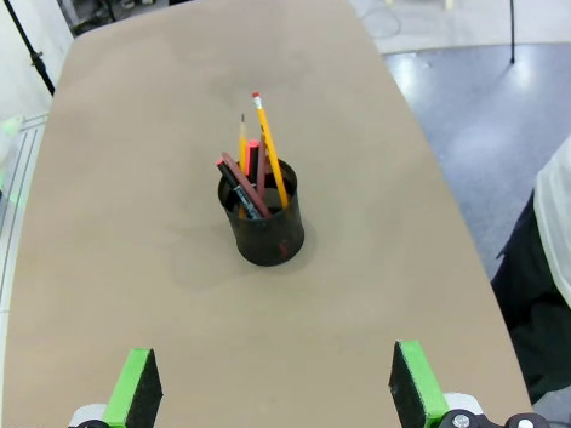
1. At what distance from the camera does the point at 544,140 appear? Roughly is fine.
1.76 metres
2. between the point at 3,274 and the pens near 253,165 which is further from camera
the point at 3,274
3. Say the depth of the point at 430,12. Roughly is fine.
2.38 metres
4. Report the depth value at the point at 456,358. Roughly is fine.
0.42 metres
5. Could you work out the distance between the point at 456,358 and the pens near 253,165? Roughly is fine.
0.29 metres
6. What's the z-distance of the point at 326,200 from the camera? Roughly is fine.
0.55 metres
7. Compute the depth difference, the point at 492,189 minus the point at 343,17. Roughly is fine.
0.87 metres
